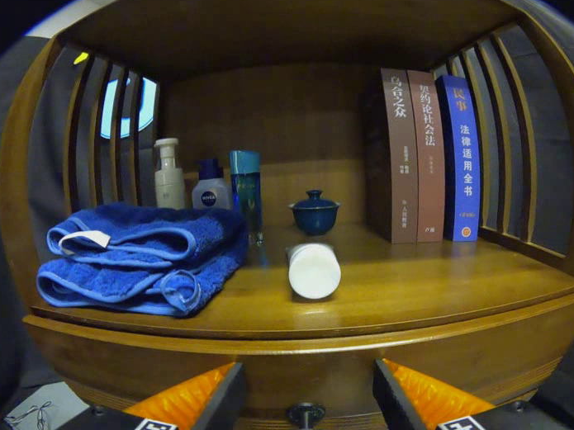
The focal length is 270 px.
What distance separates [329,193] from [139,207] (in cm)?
31.8

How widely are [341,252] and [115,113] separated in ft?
1.31

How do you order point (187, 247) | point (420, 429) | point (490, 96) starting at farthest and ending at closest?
point (490, 96), point (187, 247), point (420, 429)

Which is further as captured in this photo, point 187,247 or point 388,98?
point 388,98

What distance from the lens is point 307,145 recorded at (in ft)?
1.55

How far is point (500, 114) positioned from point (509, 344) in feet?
1.04

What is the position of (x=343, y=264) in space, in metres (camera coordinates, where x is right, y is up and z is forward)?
(0.055, -0.055, 0.255)

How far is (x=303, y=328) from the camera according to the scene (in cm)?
14.3

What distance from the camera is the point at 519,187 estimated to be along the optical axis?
246 mm

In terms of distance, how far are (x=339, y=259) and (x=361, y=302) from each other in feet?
0.34

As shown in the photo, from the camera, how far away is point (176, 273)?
0.579 feet

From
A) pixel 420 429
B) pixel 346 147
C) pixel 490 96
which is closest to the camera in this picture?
pixel 420 429

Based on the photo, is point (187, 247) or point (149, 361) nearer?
point (149, 361)

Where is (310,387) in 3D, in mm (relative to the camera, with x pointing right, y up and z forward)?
(11, -114, 126)

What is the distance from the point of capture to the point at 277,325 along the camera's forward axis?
0.487ft

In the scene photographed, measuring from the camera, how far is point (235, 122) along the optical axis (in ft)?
1.55

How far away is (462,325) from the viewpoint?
0.414 ft

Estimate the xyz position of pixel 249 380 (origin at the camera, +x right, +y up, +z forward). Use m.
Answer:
(-0.025, -0.108, 0.128)

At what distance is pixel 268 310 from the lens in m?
0.17

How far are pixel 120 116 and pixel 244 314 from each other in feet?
1.26

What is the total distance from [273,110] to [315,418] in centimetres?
50.6

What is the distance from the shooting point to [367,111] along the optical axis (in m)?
0.39

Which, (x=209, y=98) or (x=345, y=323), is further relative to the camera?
(x=209, y=98)
